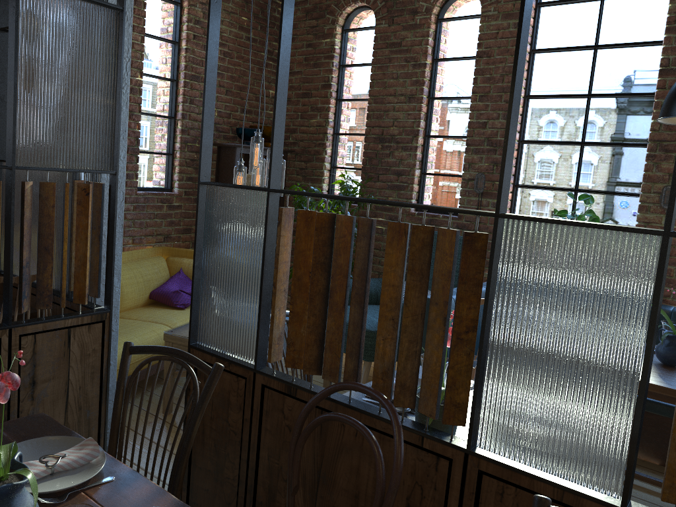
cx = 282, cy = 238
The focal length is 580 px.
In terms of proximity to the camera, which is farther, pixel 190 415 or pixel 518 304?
pixel 190 415

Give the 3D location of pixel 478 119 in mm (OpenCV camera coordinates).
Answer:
(1495, -909, 4454)

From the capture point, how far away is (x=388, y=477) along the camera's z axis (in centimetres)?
162

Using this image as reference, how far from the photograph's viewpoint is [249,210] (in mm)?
1943

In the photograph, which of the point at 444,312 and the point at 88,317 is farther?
the point at 88,317

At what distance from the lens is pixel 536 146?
4459 millimetres

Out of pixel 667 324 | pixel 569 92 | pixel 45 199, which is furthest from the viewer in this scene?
pixel 569 92

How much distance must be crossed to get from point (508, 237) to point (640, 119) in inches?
132

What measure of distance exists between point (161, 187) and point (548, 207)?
313cm

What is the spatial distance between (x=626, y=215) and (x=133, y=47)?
3809 mm

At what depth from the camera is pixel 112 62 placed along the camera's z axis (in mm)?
2376

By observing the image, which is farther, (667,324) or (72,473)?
(667,324)

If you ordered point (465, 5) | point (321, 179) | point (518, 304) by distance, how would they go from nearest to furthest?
point (518, 304), point (465, 5), point (321, 179)

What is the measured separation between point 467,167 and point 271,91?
7.06ft

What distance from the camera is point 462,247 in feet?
4.75

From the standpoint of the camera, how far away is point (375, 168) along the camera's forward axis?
504cm

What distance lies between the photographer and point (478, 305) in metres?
1.45

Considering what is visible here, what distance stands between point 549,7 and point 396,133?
4.73 ft

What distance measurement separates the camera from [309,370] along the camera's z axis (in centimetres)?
178

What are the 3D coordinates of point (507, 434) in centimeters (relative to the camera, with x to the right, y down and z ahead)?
(55, 48, 142)

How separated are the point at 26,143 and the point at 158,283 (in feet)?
8.22

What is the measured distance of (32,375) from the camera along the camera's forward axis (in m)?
2.28

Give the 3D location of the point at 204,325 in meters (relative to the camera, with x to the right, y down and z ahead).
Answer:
(-0.28, 0.31, 2.11)
